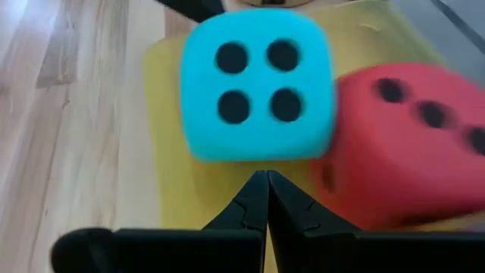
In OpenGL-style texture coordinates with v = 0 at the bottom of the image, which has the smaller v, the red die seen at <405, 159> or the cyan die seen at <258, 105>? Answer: the red die
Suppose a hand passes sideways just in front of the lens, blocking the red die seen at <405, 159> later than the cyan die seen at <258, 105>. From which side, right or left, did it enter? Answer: left
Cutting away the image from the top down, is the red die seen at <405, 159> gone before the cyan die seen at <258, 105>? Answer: no
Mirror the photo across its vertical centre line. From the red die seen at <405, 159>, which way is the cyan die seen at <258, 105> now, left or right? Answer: right
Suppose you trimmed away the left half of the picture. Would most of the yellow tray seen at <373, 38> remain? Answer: yes
